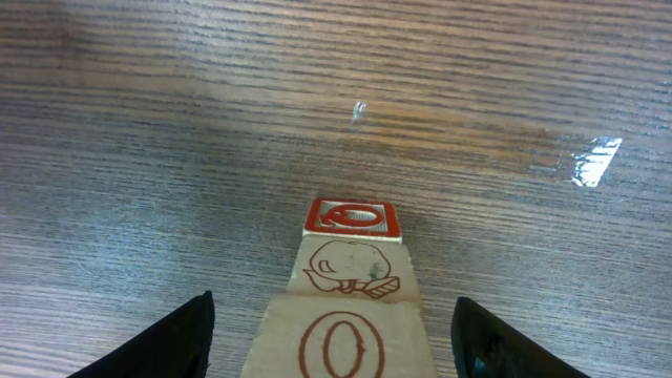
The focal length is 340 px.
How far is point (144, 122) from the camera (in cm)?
12.5
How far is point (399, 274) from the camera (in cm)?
8.2
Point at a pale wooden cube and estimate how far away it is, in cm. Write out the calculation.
Pixel: (328, 337)
Edges: (257, 336), (425, 336)
Size in pixels = 425 − 257 = 168 px
True size ≈ 2.9 cm
Depth = focal length × true size / size in pixels = 340 × 2.9 / 168 = 5.9 cm
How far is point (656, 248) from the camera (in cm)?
12.6
